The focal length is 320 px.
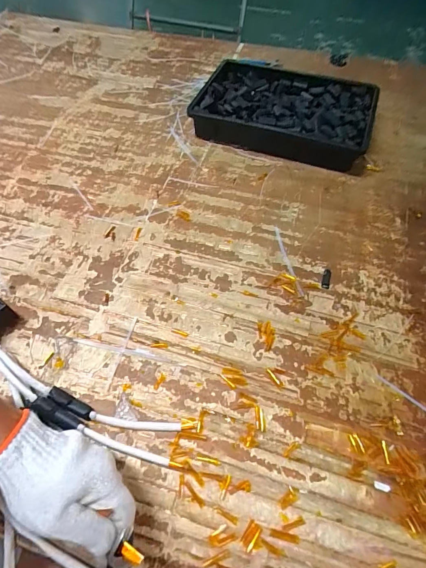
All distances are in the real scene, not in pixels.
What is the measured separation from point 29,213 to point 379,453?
0.671 meters

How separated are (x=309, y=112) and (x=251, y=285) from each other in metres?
0.414

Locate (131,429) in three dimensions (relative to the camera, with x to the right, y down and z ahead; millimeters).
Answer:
(-103, 183, 404)

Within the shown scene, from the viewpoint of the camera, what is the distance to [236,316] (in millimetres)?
492

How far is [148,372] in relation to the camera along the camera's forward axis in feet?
1.461

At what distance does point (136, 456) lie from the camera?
377 millimetres

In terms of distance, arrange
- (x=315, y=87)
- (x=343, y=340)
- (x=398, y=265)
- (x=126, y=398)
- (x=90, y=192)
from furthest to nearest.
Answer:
1. (x=315, y=87)
2. (x=90, y=192)
3. (x=398, y=265)
4. (x=343, y=340)
5. (x=126, y=398)

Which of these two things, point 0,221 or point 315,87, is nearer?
point 0,221

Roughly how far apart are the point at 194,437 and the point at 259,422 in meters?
0.084

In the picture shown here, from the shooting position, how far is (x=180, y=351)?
1.522ft

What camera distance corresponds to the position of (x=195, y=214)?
603mm

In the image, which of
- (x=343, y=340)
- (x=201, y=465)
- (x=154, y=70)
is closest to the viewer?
(x=201, y=465)

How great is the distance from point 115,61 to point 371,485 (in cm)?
103.7

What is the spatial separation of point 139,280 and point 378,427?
0.399 m

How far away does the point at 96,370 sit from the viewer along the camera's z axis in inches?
17.61

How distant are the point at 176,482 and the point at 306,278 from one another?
34.5cm

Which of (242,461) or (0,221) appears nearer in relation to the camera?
(242,461)

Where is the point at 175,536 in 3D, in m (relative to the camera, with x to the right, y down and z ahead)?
(-0.041, 0.273, 0.349)

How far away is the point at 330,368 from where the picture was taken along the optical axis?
0.448 meters

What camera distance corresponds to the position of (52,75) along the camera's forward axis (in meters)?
0.826

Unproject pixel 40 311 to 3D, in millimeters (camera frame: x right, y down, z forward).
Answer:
(-265, 42, 493)

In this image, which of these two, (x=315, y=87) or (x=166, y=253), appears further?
(x=315, y=87)

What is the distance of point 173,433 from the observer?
402 mm
